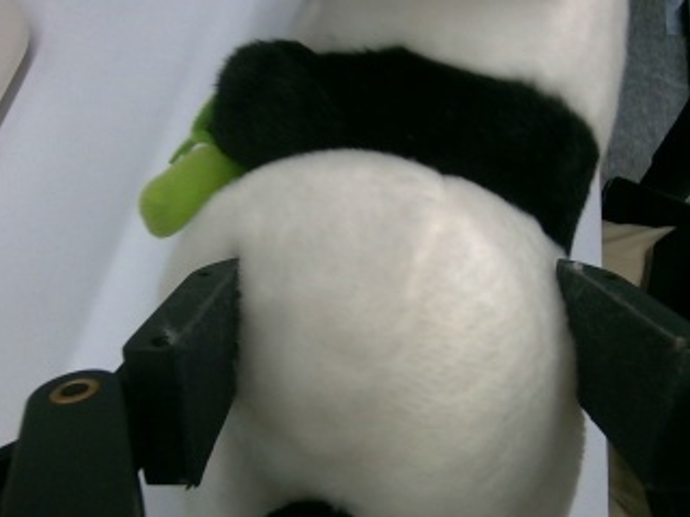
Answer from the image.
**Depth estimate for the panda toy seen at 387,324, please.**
8.4 centimetres

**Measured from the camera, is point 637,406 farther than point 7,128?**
No

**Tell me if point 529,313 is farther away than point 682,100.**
No

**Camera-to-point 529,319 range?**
8.5 centimetres

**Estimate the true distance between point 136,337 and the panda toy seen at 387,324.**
4.1 centimetres

